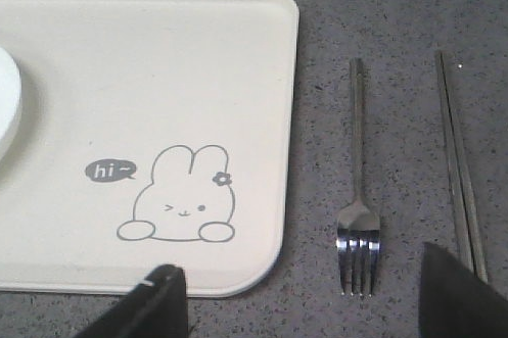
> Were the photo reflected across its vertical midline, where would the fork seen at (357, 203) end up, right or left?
left
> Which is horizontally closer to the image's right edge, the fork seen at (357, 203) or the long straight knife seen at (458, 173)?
the long straight knife
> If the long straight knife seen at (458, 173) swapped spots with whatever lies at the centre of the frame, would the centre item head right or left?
right
